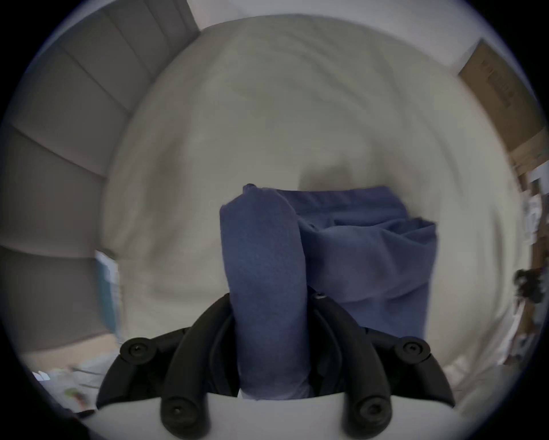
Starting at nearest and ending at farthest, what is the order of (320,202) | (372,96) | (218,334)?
1. (218,334)
2. (320,202)
3. (372,96)

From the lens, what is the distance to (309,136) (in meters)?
0.176

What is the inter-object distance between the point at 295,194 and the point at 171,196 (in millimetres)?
161

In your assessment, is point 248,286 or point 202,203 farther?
point 202,203

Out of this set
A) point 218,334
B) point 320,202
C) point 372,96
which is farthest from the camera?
point 372,96

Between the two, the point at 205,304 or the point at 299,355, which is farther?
the point at 205,304

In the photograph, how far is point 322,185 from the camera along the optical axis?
164 mm

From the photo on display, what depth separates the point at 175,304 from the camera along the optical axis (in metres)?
0.166

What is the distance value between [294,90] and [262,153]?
0.124 m

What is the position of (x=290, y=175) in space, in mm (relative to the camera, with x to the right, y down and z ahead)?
(17, -49, 171)

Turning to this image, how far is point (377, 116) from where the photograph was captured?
171 millimetres

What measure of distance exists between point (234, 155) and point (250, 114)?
0.069 meters

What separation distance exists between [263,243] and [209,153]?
16.6cm

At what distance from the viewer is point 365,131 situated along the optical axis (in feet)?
0.554

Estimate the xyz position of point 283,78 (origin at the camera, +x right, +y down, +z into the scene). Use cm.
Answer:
(1.5, -23.3, 19.9)

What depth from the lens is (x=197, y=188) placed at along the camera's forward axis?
0.183 meters

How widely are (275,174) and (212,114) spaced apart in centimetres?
15.0

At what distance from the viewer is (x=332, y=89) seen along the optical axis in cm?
18.6

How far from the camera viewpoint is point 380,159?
161 millimetres

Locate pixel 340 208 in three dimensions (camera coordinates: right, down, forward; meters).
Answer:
(0.066, -0.013, 0.154)

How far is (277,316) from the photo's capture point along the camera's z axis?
7.2cm

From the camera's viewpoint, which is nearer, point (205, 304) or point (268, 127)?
point (205, 304)

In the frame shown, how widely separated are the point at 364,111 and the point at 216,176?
221 mm
